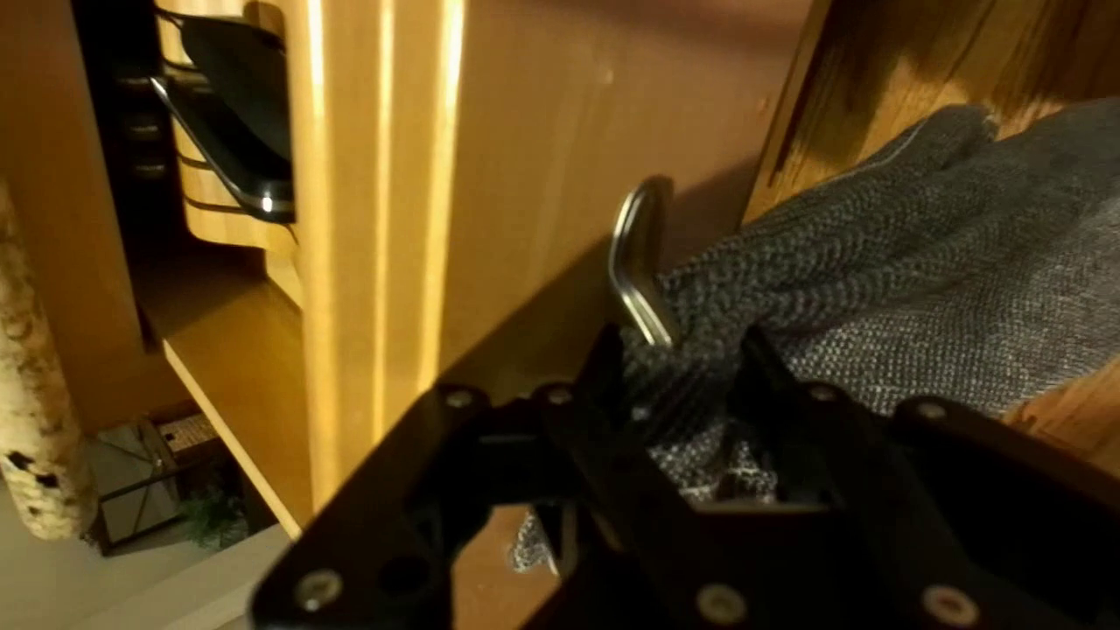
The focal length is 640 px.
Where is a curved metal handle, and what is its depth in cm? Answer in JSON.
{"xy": [643, 227], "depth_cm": 16.4}
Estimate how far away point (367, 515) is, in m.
0.09
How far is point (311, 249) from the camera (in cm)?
12.7
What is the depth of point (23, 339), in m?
0.29
